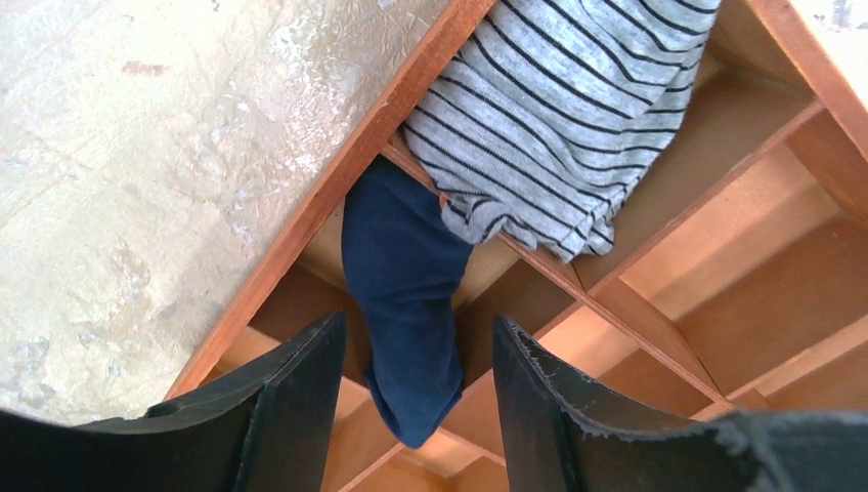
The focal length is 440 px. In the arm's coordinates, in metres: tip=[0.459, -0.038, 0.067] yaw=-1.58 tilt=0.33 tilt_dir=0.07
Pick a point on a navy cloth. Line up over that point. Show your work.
Navy cloth: pixel (405, 255)
Spot straight below the gripper: (418, 313)
Gap right in the picture ≈ -0.004 m
Gap up in the picture ≈ 0.023 m
Picture right, in the arm's axes = (cos(yaw), sin(yaw)) = (cos(-1.58), sin(-1.58)) = (-0.009, -1.000)
Picture up, in the arm's axes = (-sin(yaw), cos(yaw)) = (1.000, -0.009)
Move = gap right × picture right + gap up × picture up = -0.004 × (-0.009, -1.000) + 0.023 × (1.000, -0.009) = (0.023, 0.004) m
New position = tip + move = (0.459, -0.038) + (0.023, 0.004) = (0.482, -0.034) m
Length of the move = √(0.023² + 0.004²) = 0.023 m
Lined up before the move (within 0.02 m)? 0.023 ≥ 0.02, so no
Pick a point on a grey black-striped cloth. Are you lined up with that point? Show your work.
Grey black-striped cloth: pixel (544, 122)
Spot straight below the gripper: (418, 313)
Gap right in the picture ≈ 0.034 m
Gap up in the picture ≈ 0.066 m
Picture right, in the arm's axes = (cos(yaw), sin(yaw)) = (cos(-1.58), sin(-1.58)) = (-0.009, -1.000)
Picture up, in the arm's axes = (-sin(yaw), cos(yaw)) = (1.000, -0.009)
Move = gap right × picture right + gap up × picture up = 0.034 × (-0.009, -1.000) + 0.066 × (1.000, -0.009) = (0.066, -0.035) m
New position = tip + move = (0.459, -0.038) + (0.066, -0.035) = (0.525, -0.073) m
Length of the move = √(0.066² + (-0.035)²) = 0.075 m
Lined up (within 0.02 m)? 0.075 ≥ 0.02, so no
